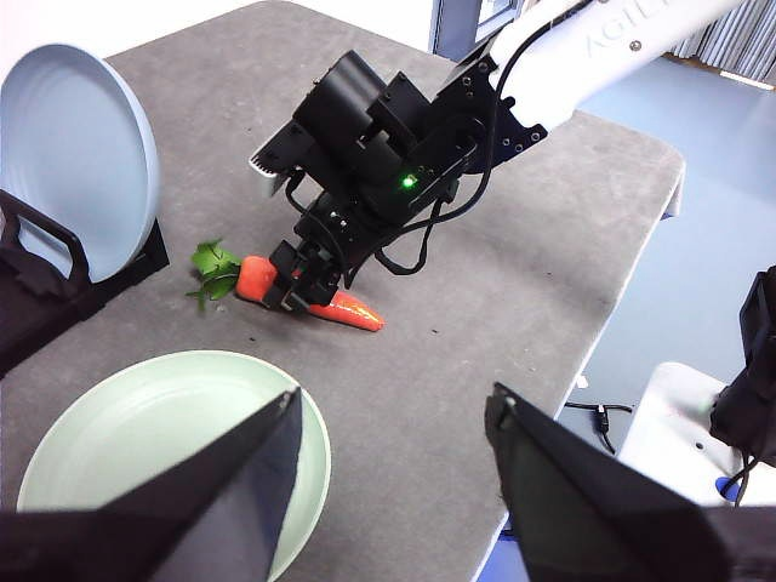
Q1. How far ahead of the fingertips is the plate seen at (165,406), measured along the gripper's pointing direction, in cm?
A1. ~26.2 centimetres

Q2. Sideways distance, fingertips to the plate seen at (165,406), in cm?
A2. 17.9 centimetres left

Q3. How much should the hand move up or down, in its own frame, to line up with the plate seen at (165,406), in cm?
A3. 16.1 centimetres down

